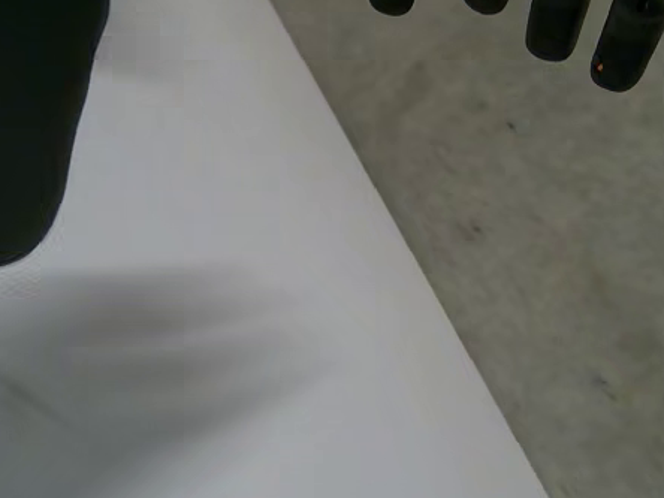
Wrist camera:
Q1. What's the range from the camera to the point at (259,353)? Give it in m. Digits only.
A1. 0.339

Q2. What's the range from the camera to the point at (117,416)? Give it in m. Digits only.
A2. 0.244

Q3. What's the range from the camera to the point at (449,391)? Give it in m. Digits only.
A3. 0.543

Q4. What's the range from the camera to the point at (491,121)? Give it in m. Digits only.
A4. 0.632

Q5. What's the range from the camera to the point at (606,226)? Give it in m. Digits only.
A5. 0.582

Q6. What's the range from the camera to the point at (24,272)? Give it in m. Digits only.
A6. 0.245

